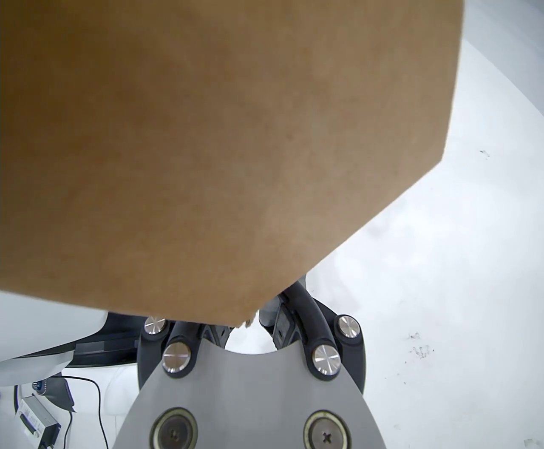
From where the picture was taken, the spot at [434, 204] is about 9.3 in away.
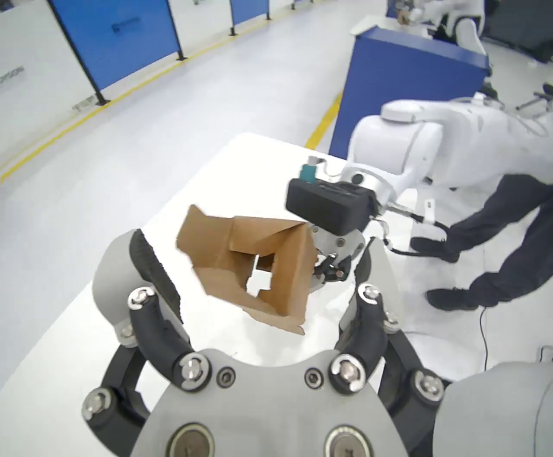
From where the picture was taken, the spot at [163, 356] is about 2.6 in away.
